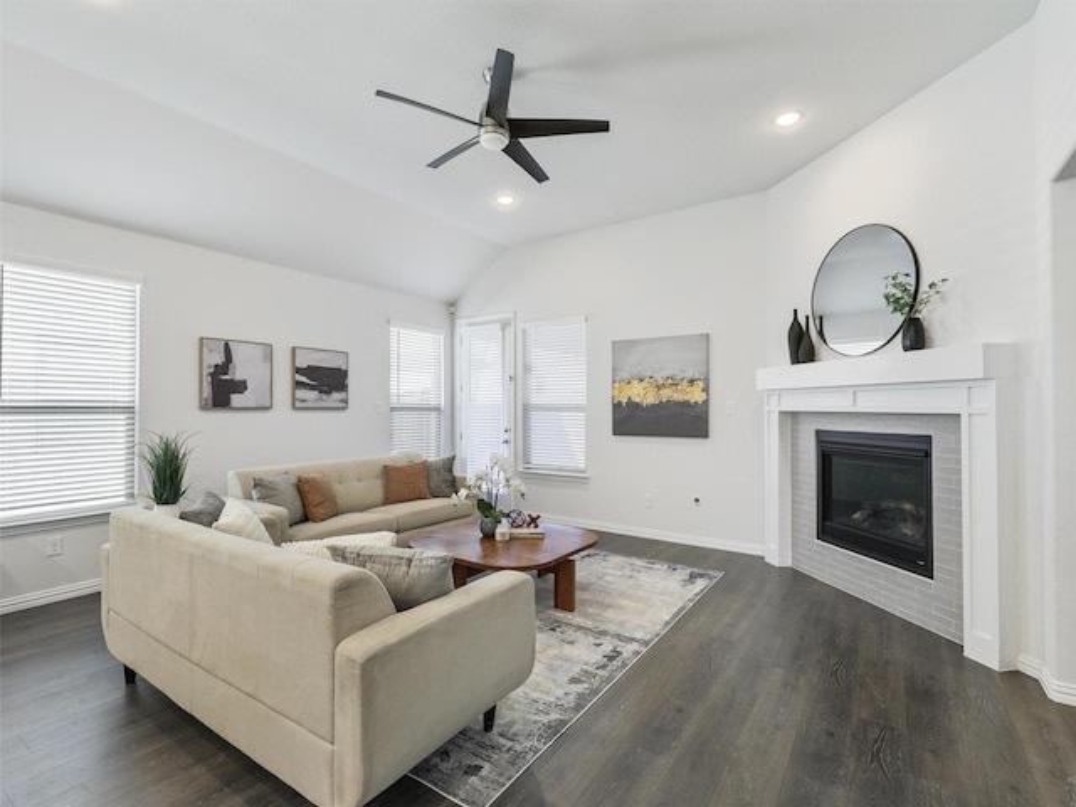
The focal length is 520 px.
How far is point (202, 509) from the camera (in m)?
2.467
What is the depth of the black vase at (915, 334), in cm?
317.4
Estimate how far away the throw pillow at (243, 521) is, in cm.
229.7
